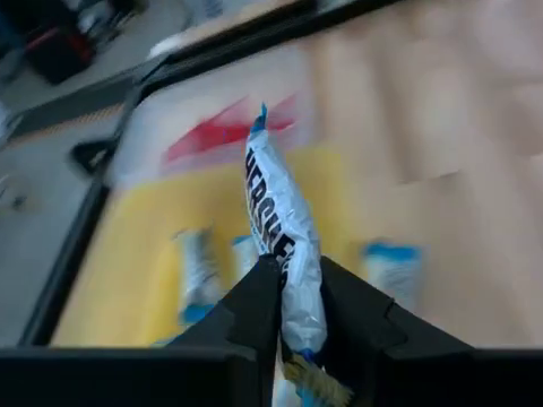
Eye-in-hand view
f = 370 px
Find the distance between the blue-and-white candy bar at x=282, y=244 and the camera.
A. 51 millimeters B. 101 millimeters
B
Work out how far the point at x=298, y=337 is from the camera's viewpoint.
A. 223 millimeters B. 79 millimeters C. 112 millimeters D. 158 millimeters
B
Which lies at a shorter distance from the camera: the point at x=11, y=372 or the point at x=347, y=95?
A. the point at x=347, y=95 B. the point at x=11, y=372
B
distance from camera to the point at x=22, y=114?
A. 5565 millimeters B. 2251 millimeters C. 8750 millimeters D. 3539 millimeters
D
